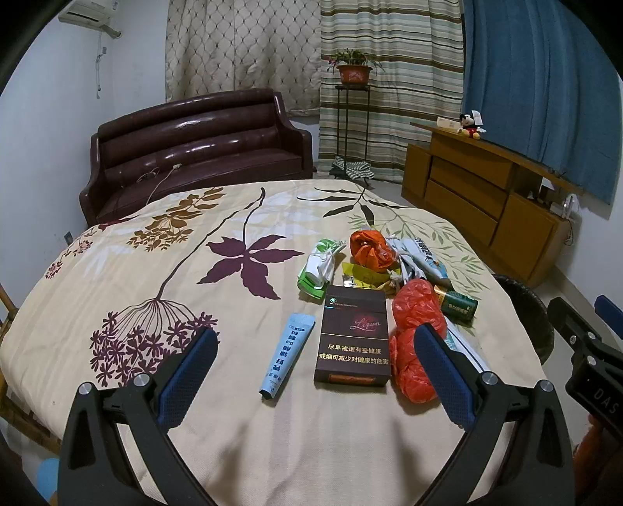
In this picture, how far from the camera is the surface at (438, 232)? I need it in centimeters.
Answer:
33.7 cm
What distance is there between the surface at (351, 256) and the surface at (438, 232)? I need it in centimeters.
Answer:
15.8 cm
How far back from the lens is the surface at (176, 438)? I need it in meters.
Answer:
0.115 m
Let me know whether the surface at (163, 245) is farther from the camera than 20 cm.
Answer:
yep
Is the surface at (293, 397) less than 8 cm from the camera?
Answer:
nope
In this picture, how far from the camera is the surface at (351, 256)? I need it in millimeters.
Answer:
293 mm
